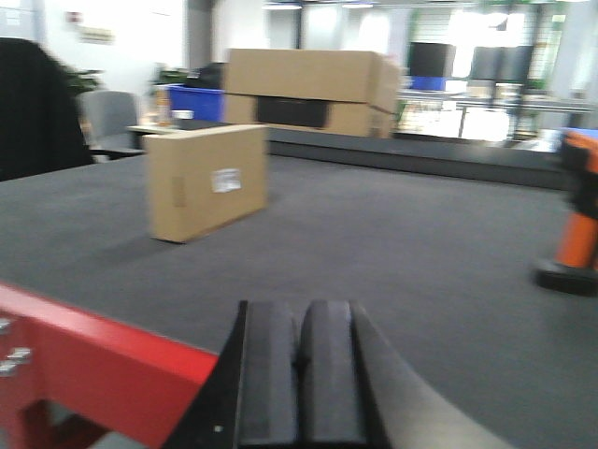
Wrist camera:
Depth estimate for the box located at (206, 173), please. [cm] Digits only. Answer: 64.8
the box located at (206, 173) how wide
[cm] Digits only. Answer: 14.8
